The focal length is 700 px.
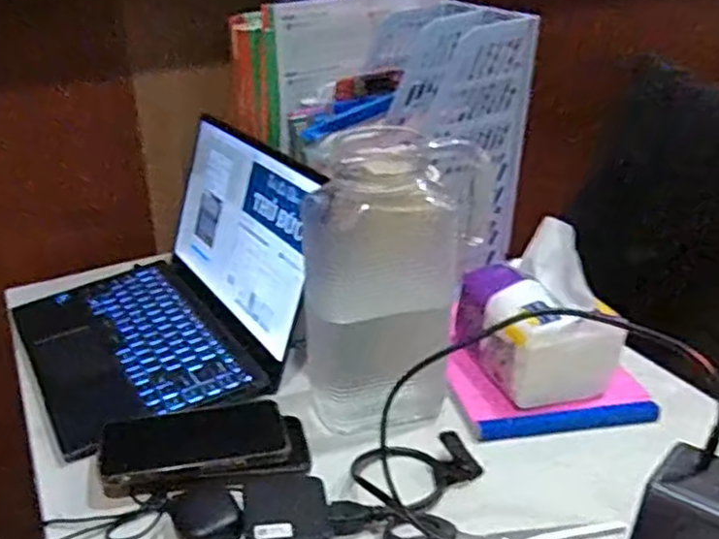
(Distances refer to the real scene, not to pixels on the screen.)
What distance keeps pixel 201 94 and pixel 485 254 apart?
482 millimetres

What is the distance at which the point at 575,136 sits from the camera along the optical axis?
1358 mm

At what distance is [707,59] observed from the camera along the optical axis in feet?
4.464

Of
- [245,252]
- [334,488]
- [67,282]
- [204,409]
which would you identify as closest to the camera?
[334,488]

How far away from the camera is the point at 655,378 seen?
0.716 meters

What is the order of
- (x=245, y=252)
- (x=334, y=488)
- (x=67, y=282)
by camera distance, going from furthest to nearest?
(x=67, y=282) → (x=245, y=252) → (x=334, y=488)

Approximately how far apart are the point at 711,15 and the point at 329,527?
3.800ft

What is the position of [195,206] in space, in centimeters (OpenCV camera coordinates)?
(-22.1, -8.1, 90.9)

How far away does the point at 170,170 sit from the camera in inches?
41.56

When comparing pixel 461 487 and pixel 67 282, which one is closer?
pixel 461 487

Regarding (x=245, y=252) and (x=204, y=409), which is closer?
(x=204, y=409)

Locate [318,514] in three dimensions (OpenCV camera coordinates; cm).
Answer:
(-3.4, 19.3, 53.3)

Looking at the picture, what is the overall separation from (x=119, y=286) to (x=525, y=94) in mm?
535

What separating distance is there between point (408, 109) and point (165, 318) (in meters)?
0.366

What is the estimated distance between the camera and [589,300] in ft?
2.229

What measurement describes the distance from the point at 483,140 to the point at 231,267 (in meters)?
0.307

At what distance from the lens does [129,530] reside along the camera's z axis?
20.57 inches

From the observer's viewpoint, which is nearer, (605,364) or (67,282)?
(605,364)

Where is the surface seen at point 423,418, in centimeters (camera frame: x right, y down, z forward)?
(5.4, 14.1, 65.9)

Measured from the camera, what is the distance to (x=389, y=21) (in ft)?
2.926

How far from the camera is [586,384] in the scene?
0.670 meters

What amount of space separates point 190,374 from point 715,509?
1.538ft

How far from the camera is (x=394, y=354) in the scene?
68.0 cm
